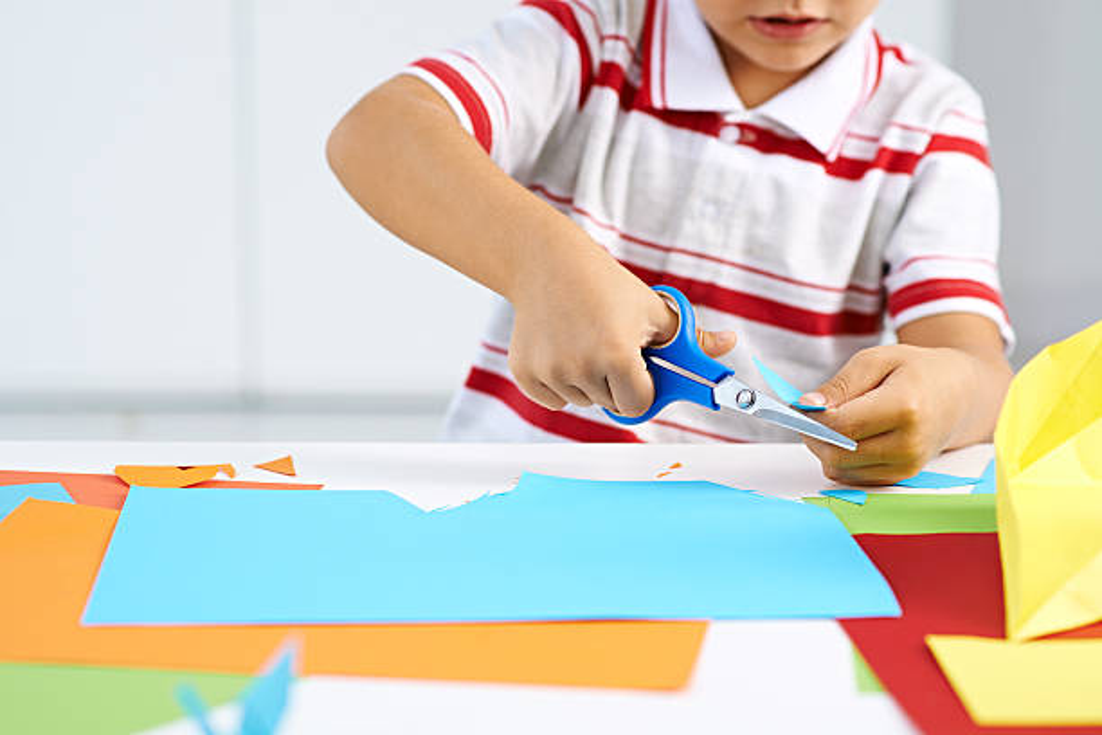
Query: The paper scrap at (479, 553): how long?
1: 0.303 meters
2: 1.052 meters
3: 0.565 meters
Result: 1
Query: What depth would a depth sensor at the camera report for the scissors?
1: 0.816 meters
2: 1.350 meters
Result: 1
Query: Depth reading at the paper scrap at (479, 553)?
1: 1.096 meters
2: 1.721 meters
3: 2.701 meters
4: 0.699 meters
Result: 4
